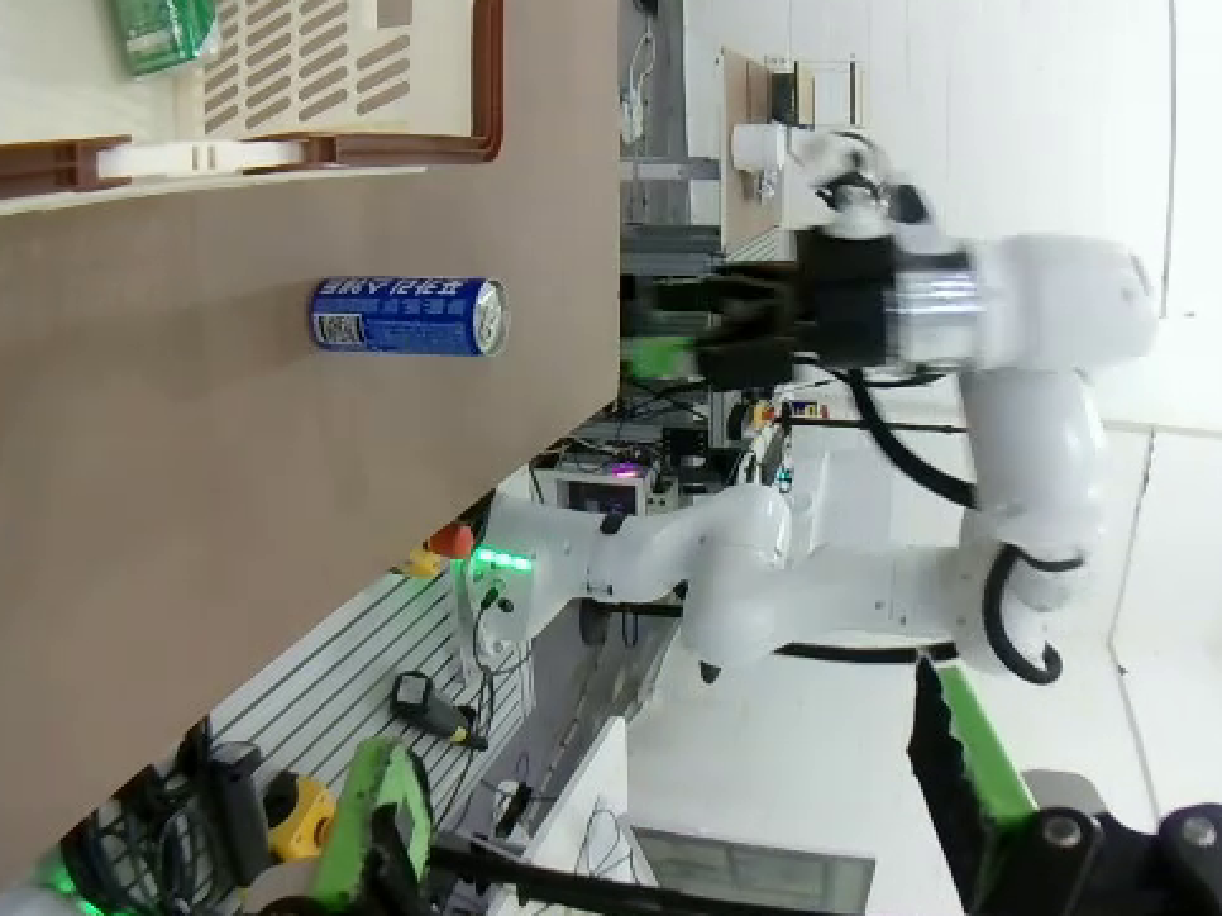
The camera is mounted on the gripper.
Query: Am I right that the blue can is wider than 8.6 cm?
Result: No.
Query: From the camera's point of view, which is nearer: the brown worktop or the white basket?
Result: The white basket.
